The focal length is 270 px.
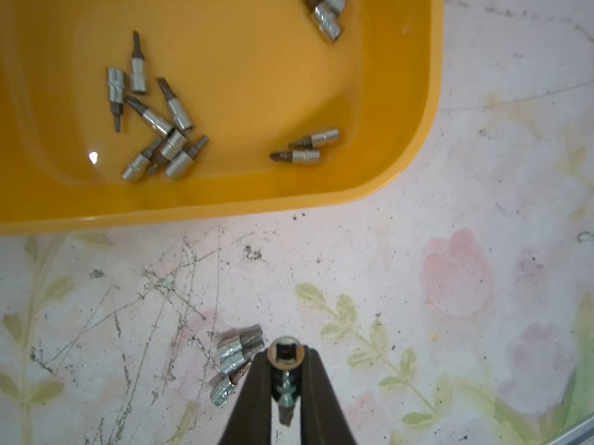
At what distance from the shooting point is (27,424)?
19.8 cm

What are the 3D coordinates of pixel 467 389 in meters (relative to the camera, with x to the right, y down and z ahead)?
(0.137, 0.126, 0.226)

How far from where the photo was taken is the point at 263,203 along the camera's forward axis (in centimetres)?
11.9

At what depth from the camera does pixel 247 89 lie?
17.0 centimetres

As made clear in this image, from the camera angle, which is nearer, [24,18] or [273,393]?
[273,393]

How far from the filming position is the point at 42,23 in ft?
0.50

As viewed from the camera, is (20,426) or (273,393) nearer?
(273,393)

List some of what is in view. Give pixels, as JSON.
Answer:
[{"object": "yellow storage box", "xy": [197, 212]}]

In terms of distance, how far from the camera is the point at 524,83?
18.8 centimetres

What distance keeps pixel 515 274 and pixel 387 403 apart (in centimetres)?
13.6

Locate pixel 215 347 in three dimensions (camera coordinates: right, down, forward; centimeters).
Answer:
(-6.2, 8.8, 20.1)

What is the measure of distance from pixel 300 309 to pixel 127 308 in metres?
0.12

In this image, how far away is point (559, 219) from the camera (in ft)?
0.68

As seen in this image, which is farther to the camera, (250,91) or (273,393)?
(250,91)

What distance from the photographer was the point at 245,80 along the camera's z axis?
169 millimetres

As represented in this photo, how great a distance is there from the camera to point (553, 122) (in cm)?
19.5

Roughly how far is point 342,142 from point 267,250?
0.09 m

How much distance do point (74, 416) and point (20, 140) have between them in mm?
191
